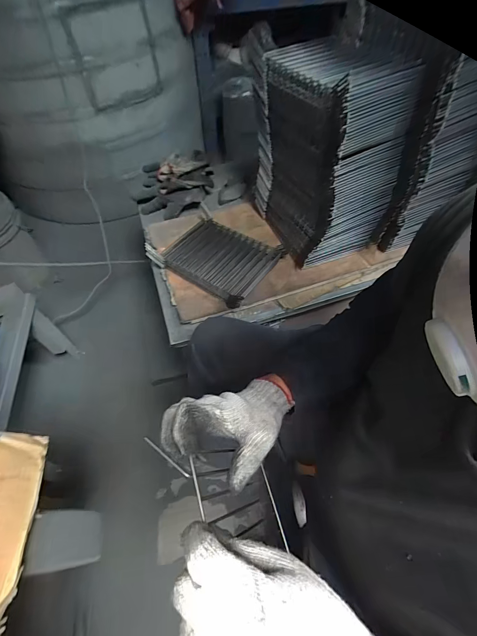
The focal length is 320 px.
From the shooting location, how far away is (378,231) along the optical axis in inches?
31.26

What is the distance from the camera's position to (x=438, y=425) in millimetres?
269

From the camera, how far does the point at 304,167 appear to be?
27.62 inches

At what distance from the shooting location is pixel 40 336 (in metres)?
1.09

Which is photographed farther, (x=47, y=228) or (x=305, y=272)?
(x=47, y=228)

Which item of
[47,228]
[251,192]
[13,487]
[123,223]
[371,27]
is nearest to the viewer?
[13,487]

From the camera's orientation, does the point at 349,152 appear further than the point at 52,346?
No

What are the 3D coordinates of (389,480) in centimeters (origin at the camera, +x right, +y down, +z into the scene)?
(14.9, 16.1, 31.1)

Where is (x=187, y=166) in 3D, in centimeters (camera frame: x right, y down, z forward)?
(-14.8, -43.5, 90.9)

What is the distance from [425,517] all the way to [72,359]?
3.927ft

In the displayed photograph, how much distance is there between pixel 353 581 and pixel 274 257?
25.32 inches

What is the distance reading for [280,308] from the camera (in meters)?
0.76

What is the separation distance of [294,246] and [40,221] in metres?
1.60

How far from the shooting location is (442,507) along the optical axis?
0.844 ft

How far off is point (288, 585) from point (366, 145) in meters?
0.70

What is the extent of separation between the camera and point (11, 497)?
0.30 m

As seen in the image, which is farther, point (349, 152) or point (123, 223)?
point (123, 223)

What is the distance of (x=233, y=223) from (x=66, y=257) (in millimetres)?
1608

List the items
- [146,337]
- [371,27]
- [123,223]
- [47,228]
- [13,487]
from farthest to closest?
[47,228]
[123,223]
[146,337]
[371,27]
[13,487]

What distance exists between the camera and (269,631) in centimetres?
19.4

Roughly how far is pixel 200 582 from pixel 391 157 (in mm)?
787

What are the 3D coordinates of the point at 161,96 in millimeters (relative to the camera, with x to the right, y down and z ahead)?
(-354, -1022, 1455)

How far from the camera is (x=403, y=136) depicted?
650 millimetres
